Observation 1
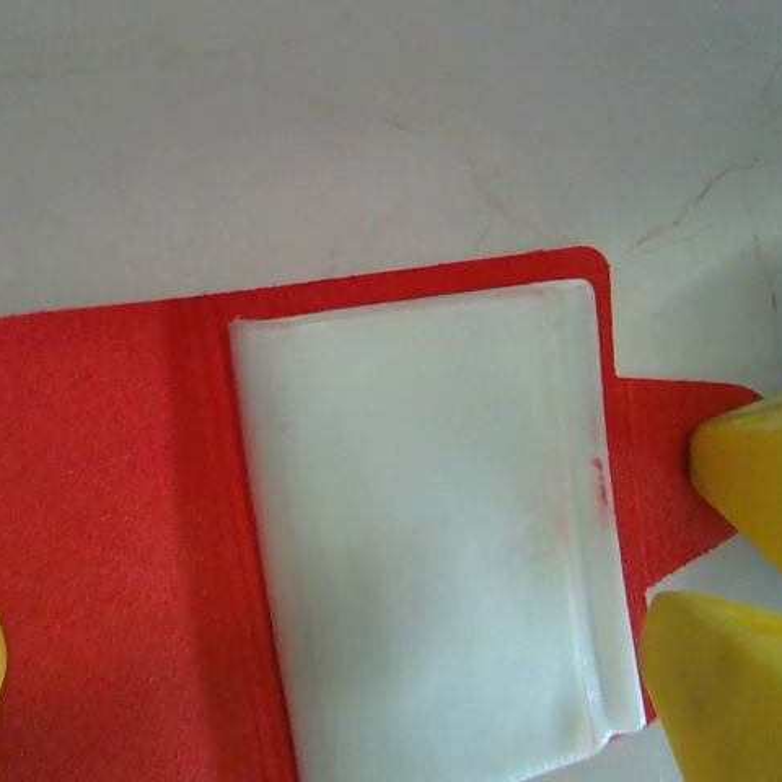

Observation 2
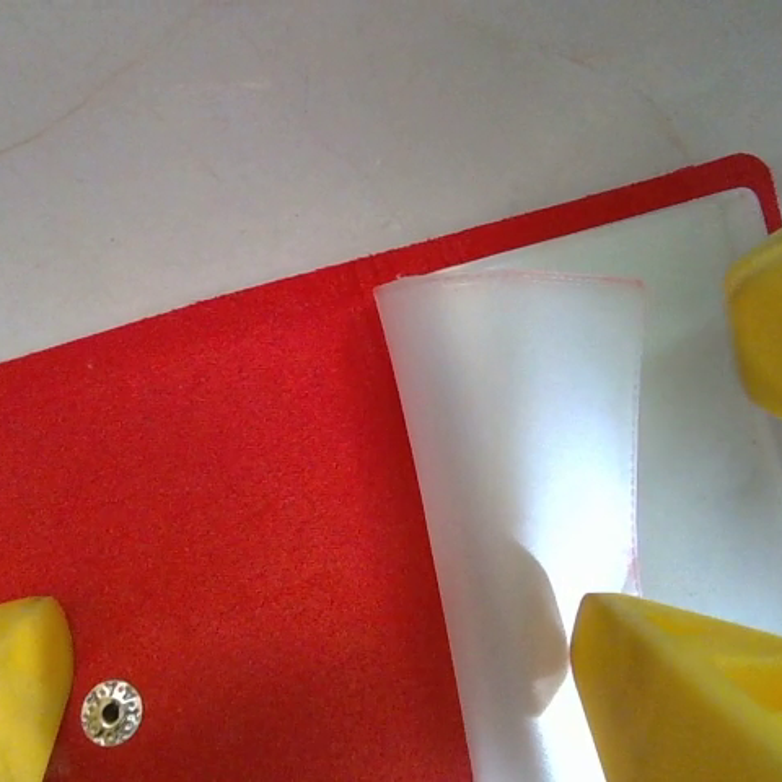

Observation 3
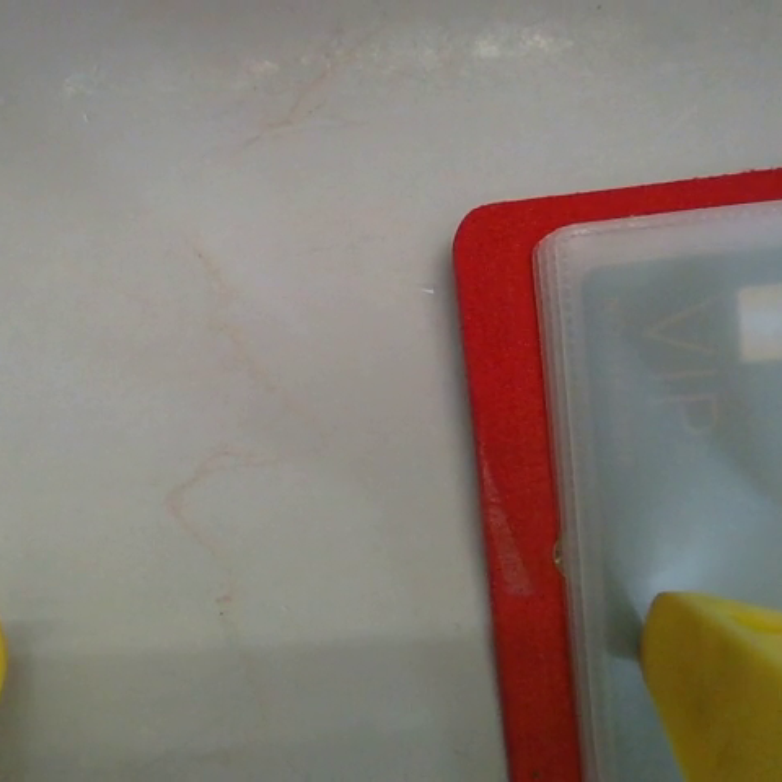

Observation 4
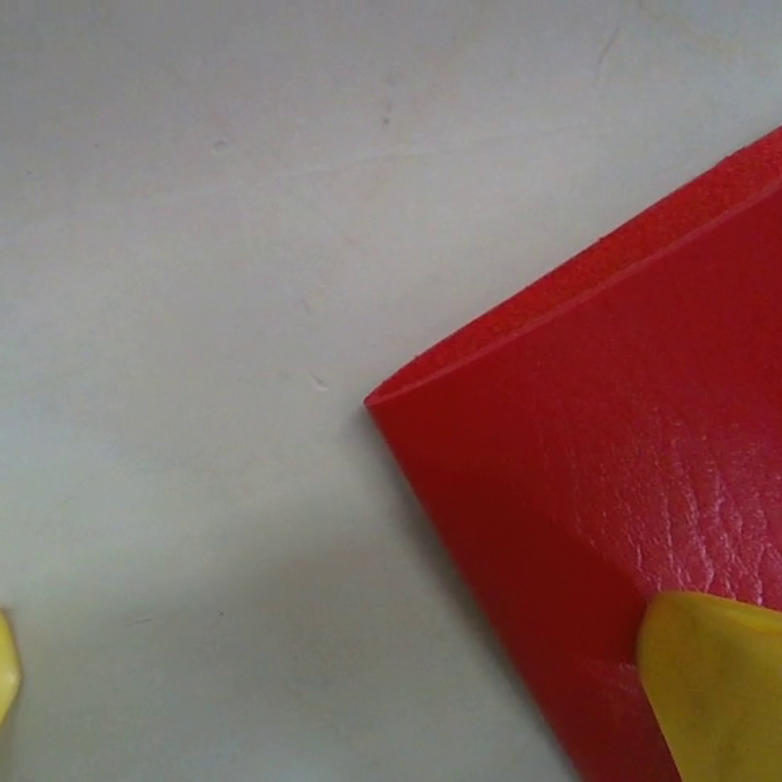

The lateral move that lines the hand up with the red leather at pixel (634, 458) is 0.04m right.
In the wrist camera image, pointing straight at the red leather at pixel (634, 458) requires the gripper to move up.
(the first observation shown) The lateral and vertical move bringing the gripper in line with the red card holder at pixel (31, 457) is 0.05m left and 0.02m up.
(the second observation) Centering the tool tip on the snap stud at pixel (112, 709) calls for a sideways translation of 0.03m left.
